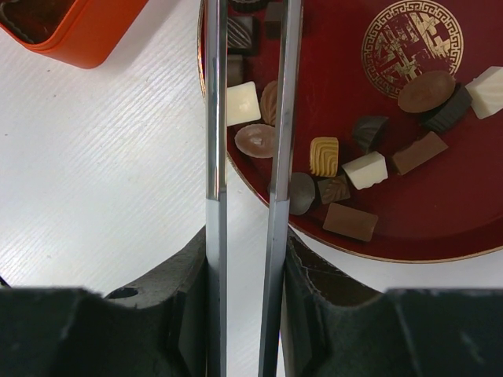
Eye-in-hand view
If someone blew on the white block near (495, 89) from the side facing away from the middle of the photo, which way would it drift in the image, left or right? Format: JSON Answer: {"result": "left"}
If the image is split into two equal columns numbered 0 and 1 from the left, which holds the white block near (495, 89), column 0 or column 1? Format: JSON Answer: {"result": "column 1"}
